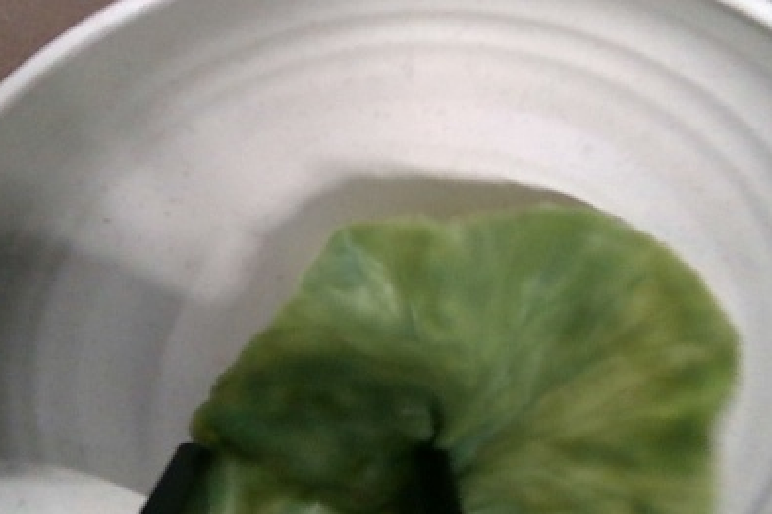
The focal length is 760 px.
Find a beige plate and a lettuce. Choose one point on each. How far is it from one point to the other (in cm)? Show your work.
Beige plate: at (97, 234), depth ≈ 13.5 cm
Lettuce: at (551, 375), depth ≈ 13.8 cm
Offset across the image ≈ 8.5 cm
Depth offset = 13.8 - 13.5 = 0.3 cm
Distance = √(offset across the image² + depth offset²) = √(8.5² + 0.3²) = 8.5 cm
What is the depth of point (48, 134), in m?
0.116
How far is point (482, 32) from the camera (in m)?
0.121
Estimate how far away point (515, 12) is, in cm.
11.7
